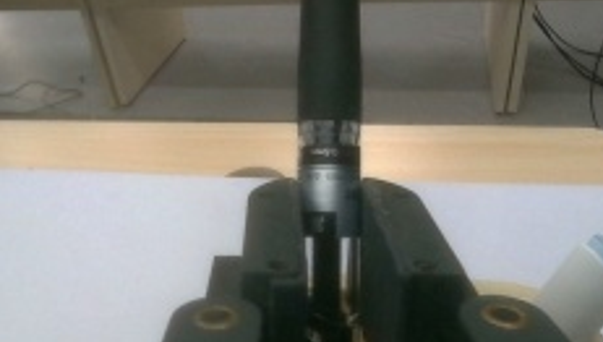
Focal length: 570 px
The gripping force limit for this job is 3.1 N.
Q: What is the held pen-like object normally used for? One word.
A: Writing
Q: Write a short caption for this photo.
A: A dark gripper holds a slim black and silver object above a white surface.
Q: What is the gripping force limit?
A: 3.1 N
Q: For the log: distance between the black pen at (327, 32) and the spot at pixel (369, 278) in cm? Leave out the unit.
A: 3.9
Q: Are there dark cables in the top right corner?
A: Yes, thin dark cables are visible in the top right corner.
